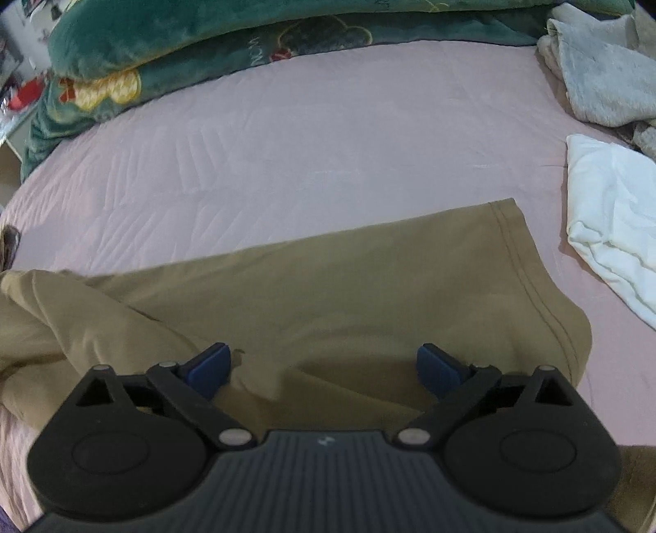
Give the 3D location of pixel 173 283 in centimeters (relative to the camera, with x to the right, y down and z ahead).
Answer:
(-10.9, 0.6, 20.0)

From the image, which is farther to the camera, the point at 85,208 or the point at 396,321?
the point at 85,208

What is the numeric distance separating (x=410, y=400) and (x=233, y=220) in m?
0.18

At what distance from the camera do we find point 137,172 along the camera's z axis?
1.052ft

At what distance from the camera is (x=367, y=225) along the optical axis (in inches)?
8.08

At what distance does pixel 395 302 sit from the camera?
16.6 centimetres

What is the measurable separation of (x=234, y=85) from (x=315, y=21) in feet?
0.59

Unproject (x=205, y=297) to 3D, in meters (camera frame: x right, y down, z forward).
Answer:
(-0.078, 0.015, 0.187)

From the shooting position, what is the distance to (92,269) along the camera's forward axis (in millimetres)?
241

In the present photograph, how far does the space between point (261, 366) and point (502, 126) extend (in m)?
0.32

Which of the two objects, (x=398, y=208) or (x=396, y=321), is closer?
(x=396, y=321)

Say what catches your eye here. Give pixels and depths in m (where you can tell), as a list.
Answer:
- grey fleece (599, 74)
- white cloth (615, 213)
- tan shirt (328, 295): 0.176 m
- pink bedspread (287, 156): 0.269 m

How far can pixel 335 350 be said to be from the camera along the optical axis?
158 mm

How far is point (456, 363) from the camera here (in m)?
0.10

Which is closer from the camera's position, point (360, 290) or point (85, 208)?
point (360, 290)

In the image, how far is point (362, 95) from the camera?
0.32m

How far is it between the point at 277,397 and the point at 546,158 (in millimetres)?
302

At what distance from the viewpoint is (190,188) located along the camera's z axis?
0.27 meters
